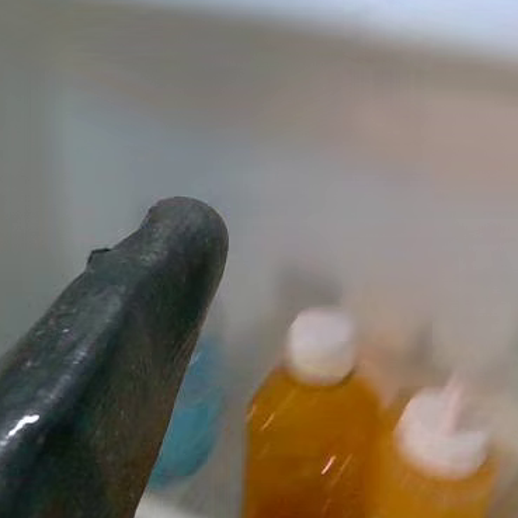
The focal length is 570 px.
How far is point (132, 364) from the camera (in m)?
0.066
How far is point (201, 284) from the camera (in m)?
0.088
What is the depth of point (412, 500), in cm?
23.3
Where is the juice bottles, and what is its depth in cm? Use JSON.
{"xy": [308, 431], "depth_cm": 23.9}
